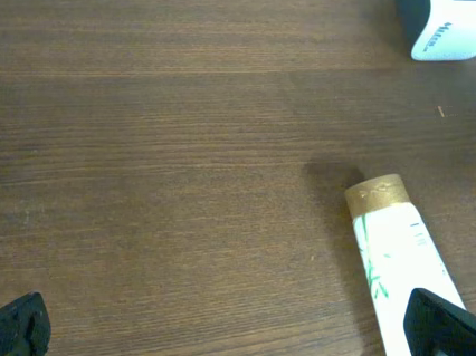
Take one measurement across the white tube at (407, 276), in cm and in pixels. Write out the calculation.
Real size ≈ 6.1 cm
Endpoints: (368, 286), (445, 267)
Size in pixels = sqrt((445 - 368)^2 + (286 - 267)^2) = 79 px
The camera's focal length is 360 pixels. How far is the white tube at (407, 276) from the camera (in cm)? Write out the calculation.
Distance from the camera = focal length * real size / size in pixels = 360 * 6.1 / 79 = 27.8 cm
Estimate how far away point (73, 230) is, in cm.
30.2
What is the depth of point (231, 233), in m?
0.313
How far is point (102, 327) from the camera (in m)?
0.277
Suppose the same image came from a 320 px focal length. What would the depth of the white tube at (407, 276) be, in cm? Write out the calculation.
Distance from the camera = focal length * real size / size in pixels = 320 * 6.1 / 79 = 24.7 cm
